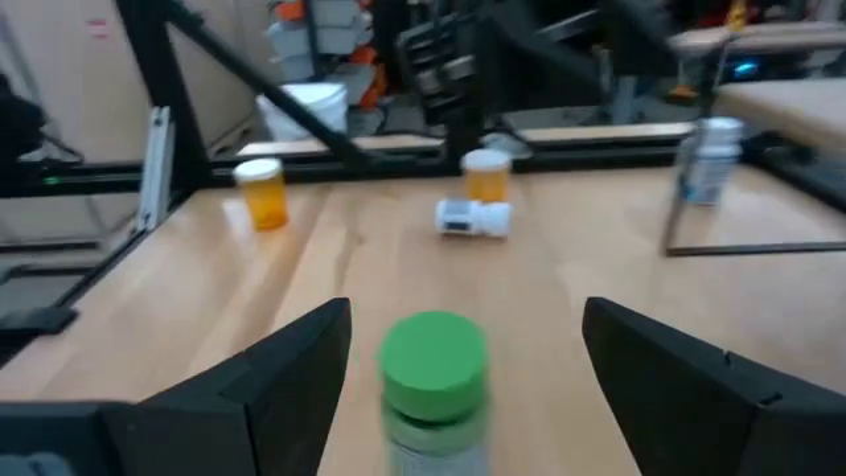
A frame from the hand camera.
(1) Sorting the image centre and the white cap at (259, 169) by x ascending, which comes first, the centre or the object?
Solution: the object
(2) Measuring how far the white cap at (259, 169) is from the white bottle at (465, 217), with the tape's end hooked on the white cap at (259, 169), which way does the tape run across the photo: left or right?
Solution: right
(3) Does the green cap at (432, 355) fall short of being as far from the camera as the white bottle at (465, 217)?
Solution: yes
